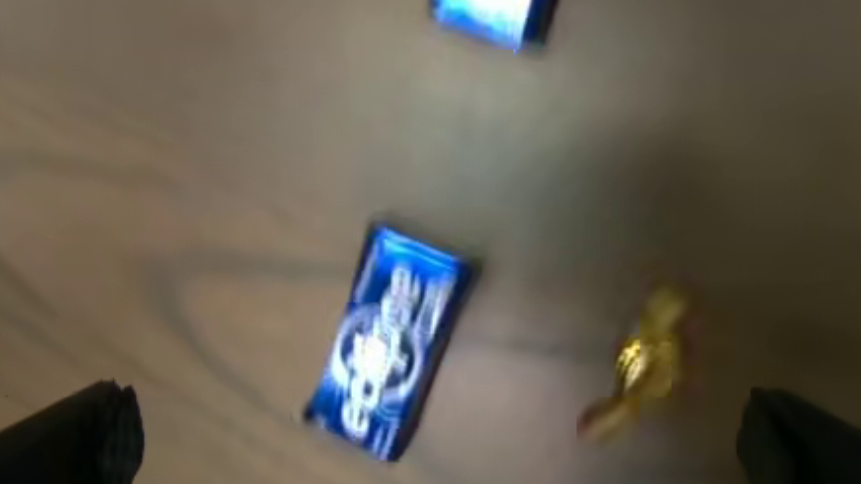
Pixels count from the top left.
Operator: quick check: the gold-wrapped candy located at (x=650, y=358) left or right of the tool tip
Robot: right
Operator: Should you shift left or right to be lined up with the blue-wrapped candy located at (x=413, y=279)?
Robot: left
Operator: Tell me how far into the scene the gold-wrapped candy located at (x=650, y=358) sits, measured from the camera. A rough figure will do.
Robot: 21 cm
Operator: I need the approach-axis distance from the fingertips to the blue-wrapped candy located at (x=413, y=279). A rough figure will do.
Robot: 10 cm
